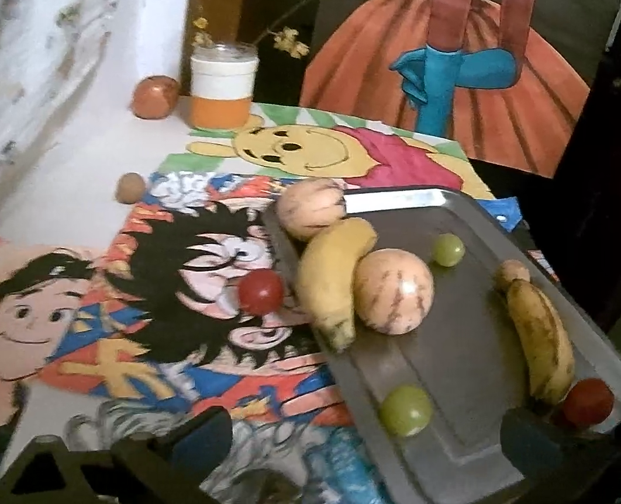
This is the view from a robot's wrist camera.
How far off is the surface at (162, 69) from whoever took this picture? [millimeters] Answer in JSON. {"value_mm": 582}
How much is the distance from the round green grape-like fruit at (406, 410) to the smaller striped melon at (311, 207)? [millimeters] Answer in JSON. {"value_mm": 165}
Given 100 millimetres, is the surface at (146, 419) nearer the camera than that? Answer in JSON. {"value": false}
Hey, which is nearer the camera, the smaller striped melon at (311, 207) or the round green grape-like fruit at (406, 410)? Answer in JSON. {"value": "round green grape-like fruit"}
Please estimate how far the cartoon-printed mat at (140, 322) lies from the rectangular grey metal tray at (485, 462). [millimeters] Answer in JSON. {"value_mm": 213}
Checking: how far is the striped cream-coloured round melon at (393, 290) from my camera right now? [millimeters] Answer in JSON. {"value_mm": 246}
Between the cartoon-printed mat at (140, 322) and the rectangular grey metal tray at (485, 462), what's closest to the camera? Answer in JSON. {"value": "rectangular grey metal tray"}
